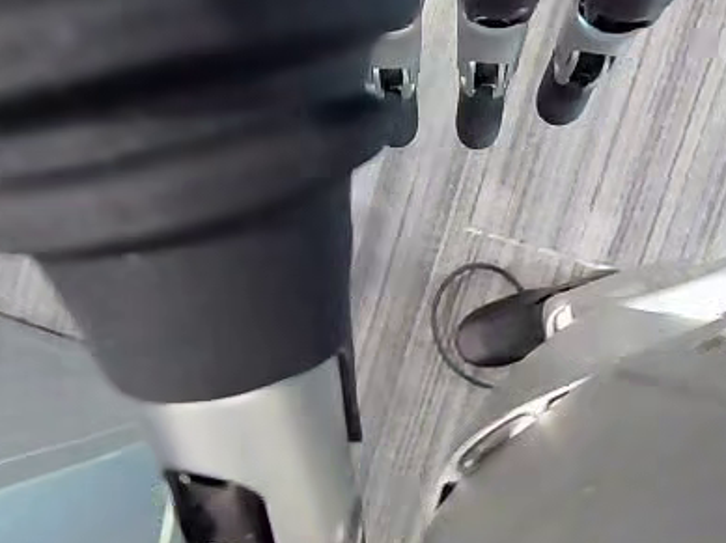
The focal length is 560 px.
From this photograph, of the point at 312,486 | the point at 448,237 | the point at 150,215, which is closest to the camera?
the point at 150,215

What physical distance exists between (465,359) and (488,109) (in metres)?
0.408

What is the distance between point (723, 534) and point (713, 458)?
0.017 metres

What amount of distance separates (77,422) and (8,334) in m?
0.290

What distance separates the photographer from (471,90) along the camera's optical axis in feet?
0.618

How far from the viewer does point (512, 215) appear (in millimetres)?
579

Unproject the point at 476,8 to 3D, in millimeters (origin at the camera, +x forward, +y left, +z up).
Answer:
(138, -28, 65)

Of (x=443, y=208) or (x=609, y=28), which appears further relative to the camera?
(x=443, y=208)

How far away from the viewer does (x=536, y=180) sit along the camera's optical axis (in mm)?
573

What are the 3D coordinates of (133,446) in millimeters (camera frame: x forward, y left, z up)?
(470, 188, -144)

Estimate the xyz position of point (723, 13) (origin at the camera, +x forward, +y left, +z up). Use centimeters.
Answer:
(53.1, -35.4, 25.4)

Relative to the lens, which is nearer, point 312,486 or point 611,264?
point 312,486

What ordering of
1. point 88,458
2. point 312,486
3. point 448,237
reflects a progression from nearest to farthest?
point 312,486
point 88,458
point 448,237

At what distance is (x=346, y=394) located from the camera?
0.074m

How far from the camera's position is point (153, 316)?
0.056 meters

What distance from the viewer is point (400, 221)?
615 millimetres

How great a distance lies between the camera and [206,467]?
0.227 feet

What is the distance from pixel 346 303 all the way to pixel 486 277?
53.4 centimetres

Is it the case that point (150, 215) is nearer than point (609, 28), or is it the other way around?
point (150, 215)

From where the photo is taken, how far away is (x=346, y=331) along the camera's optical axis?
68 mm

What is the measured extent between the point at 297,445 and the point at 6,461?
1.384 ft

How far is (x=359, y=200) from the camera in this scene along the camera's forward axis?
63.1 centimetres

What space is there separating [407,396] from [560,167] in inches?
11.50
